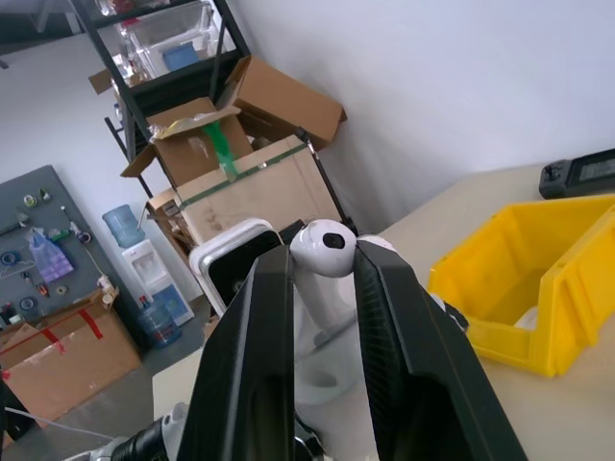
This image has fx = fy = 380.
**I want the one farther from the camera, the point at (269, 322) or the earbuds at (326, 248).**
the earbuds at (326, 248)

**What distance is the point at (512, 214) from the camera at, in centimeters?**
43.8 cm

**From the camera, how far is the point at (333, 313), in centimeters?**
10.8 cm

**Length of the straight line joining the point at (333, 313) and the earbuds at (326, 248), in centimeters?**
2.2 cm

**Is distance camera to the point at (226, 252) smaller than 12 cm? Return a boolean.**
false

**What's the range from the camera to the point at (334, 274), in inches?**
3.9 in

